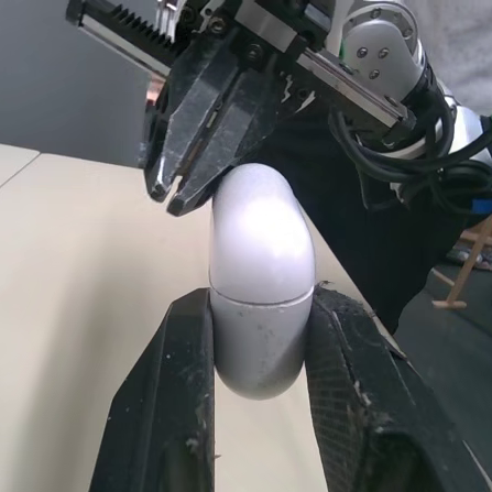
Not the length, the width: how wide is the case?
2.0 centimeters
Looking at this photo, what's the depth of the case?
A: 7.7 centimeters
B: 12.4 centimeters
A
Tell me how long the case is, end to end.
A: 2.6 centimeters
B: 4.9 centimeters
B
